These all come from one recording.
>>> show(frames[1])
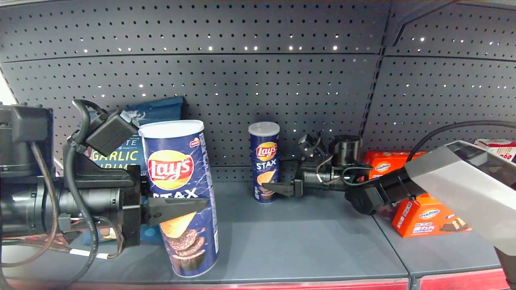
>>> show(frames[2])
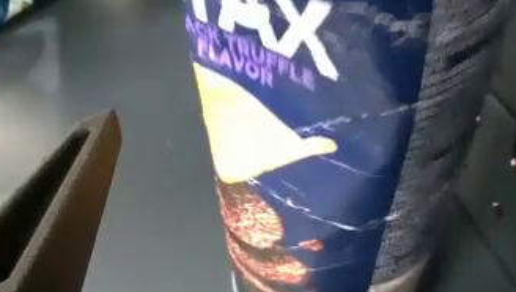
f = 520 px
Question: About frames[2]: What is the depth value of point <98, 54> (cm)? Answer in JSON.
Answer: {"result_cm": 28.1}

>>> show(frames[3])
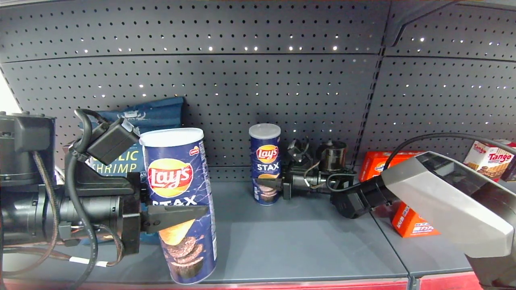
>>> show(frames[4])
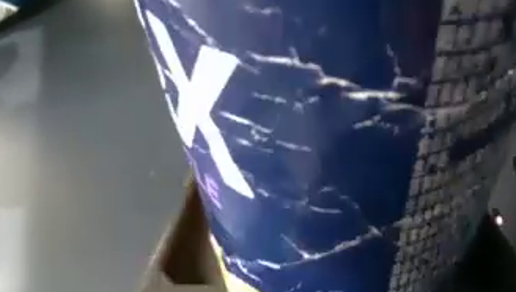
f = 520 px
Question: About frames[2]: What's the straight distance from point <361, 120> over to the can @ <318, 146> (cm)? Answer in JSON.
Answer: {"result_cm": 1.0}

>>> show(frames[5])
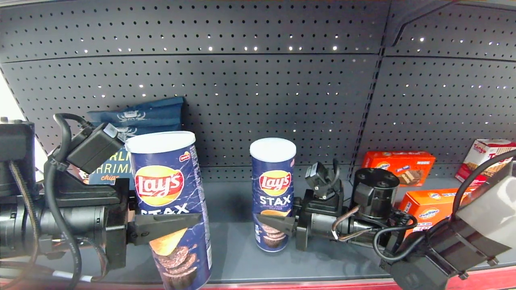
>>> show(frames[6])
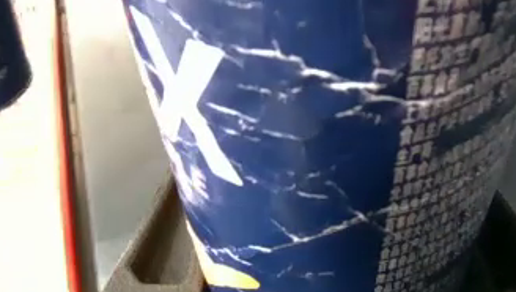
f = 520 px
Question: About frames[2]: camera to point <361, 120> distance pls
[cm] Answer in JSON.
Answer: {"result_cm": 8.6}

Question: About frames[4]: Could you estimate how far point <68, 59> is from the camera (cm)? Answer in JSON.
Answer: {"result_cm": 26.0}

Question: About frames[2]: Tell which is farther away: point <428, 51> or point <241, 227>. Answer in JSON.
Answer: {"result": "point <241, 227>"}

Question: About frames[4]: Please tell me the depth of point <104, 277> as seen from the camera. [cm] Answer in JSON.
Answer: {"result_cm": 17.7}

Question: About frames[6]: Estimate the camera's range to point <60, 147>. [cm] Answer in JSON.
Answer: {"result_cm": 26.2}

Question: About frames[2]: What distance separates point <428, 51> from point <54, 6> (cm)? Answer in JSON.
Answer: {"result_cm": 28.3}

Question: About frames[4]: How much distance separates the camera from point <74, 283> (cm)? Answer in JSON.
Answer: {"result_cm": 17.7}

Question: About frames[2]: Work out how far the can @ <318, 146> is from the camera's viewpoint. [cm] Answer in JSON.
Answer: {"result_cm": 9.2}

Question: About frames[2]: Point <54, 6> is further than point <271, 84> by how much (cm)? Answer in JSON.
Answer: {"result_cm": 22.5}

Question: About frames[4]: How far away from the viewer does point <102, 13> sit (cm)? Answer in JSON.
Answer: {"result_cm": 28.6}

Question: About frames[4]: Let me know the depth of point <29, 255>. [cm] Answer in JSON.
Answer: {"result_cm": 18.5}

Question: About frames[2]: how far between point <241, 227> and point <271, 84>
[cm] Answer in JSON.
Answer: {"result_cm": 4.9}

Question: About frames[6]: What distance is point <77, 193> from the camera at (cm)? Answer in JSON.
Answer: {"result_cm": 23.9}

